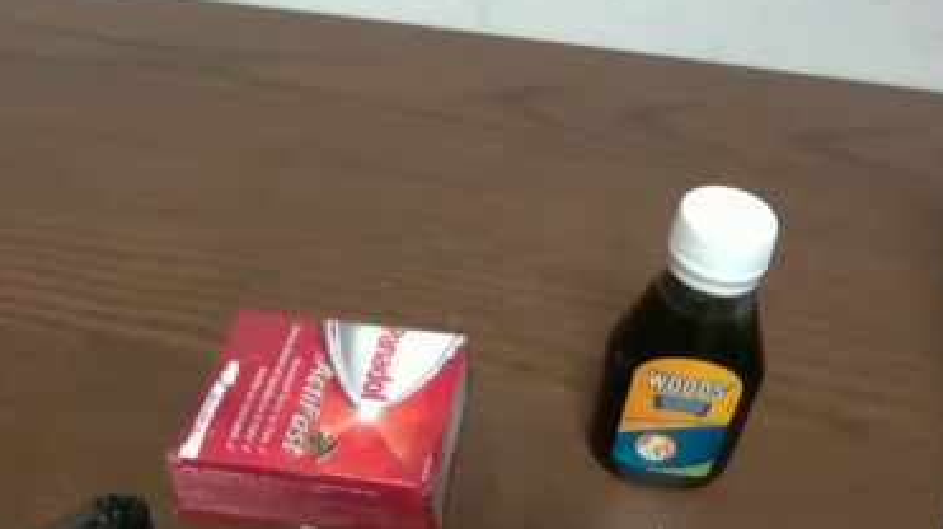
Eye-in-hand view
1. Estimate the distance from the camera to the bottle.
26.2 centimetres
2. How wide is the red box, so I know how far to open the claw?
8.3 centimetres
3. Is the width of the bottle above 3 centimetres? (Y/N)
Y
